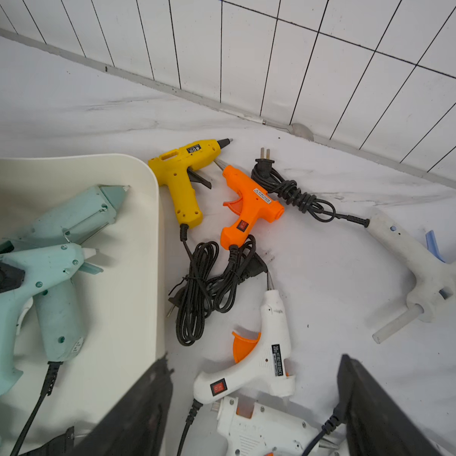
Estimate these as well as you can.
Query: how should the end effector move to reach the yellow gun at <176, 165>, relative to itself
Result: Left: 11.7 cm, then up: 0.1 cm, then forward: 29.5 cm.
Query: Should the TCP slide left or right to align with the larger white glue gun at <445, 281>?
Result: Right.
